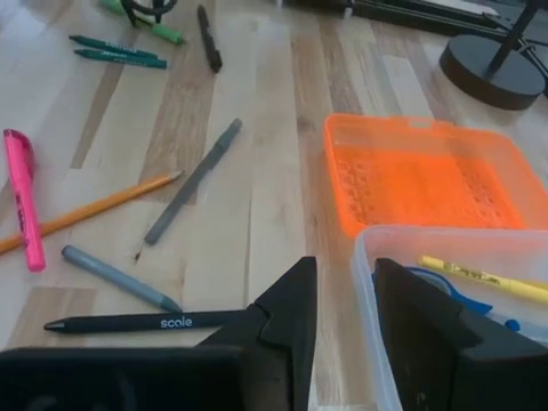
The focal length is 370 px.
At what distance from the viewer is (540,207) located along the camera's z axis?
33.3cm

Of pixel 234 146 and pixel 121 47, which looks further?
pixel 121 47

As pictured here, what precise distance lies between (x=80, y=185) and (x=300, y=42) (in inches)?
13.17

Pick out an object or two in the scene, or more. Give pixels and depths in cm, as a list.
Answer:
- yellow pen (493, 281): 28.1 cm

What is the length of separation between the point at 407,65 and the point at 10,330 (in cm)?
51.7

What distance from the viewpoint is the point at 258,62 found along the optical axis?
0.448 m

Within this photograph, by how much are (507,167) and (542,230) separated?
84 mm

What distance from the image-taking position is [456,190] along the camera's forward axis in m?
0.358

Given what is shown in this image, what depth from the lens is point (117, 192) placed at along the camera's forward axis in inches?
11.79

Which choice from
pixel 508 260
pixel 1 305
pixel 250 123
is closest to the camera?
pixel 1 305

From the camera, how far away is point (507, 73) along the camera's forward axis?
495mm

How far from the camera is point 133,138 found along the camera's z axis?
1.108ft

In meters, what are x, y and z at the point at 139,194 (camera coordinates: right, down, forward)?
(-0.103, -0.008, 0.301)

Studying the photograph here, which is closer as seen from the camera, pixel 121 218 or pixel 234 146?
pixel 121 218

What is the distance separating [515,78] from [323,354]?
0.485 m

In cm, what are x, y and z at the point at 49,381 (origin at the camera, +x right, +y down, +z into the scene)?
(-2.2, 1.7, 3.8)

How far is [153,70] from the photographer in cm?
40.4

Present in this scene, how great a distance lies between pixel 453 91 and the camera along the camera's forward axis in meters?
0.488
